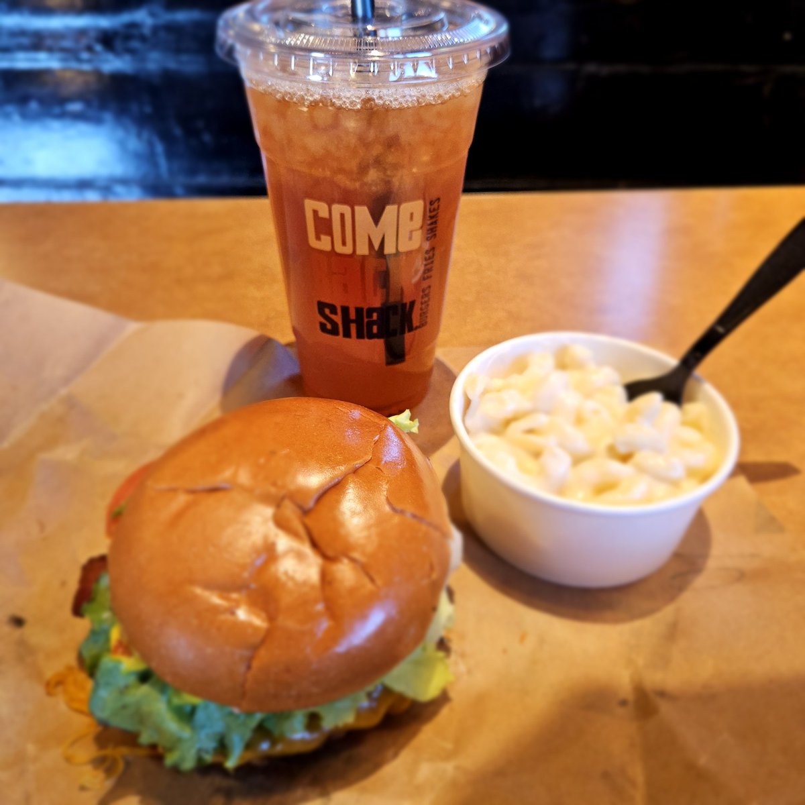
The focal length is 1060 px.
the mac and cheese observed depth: 0.369 m
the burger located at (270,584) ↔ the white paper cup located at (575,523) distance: 0.137 m
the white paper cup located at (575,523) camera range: 0.390 m
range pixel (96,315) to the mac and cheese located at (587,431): 0.242 m
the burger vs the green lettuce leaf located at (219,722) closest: the burger
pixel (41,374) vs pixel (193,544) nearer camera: pixel (193,544)
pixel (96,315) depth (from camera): 0.488 m
